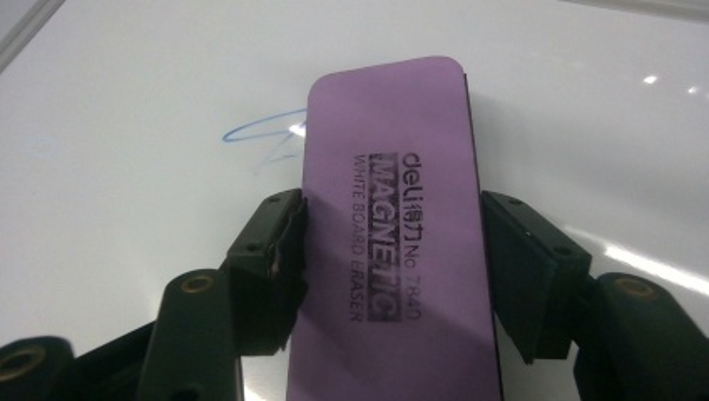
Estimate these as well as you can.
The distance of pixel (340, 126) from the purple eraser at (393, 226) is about 3.2 cm.
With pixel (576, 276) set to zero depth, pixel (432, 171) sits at 2.4 cm.
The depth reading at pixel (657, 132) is 12.0 cm.
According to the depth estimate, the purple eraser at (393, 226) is 8.6 cm from the camera.
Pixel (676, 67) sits 12.6 cm from the camera.
